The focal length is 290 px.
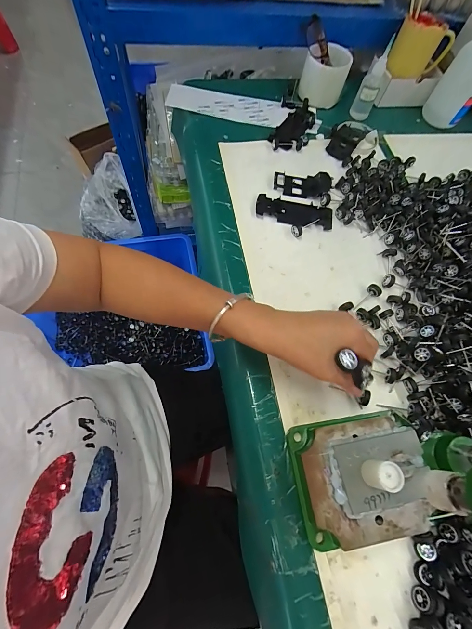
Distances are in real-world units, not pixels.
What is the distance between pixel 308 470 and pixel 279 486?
4.2 centimetres

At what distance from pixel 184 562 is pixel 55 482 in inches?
15.41

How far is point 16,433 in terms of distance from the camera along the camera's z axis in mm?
178

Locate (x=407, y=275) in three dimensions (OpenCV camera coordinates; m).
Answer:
(0.261, -0.060, 0.436)

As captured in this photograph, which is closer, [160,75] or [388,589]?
[388,589]

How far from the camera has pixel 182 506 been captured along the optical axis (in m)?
0.501

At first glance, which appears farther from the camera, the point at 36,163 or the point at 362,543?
the point at 36,163

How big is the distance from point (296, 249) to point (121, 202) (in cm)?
95.2

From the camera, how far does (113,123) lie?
641 mm

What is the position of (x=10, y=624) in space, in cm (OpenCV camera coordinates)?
(-12.2, 16.8, 15.4)

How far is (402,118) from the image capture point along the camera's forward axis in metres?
0.617

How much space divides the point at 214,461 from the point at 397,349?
937 millimetres

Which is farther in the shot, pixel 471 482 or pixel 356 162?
pixel 356 162

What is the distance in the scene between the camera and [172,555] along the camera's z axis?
0.463 metres

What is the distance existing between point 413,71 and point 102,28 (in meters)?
0.596

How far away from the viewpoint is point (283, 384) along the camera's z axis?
355 mm

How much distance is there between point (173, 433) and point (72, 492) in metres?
0.357

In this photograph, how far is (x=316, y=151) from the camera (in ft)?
1.765

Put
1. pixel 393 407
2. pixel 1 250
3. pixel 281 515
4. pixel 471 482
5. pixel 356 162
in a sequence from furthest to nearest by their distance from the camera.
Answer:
pixel 356 162 → pixel 393 407 → pixel 281 515 → pixel 1 250 → pixel 471 482

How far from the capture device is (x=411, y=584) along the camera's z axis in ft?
0.936

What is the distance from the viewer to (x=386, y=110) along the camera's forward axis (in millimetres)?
616

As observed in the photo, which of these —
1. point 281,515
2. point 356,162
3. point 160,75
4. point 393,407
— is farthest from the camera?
point 160,75

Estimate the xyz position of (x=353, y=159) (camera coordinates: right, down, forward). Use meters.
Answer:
(0.216, -0.285, 0.524)
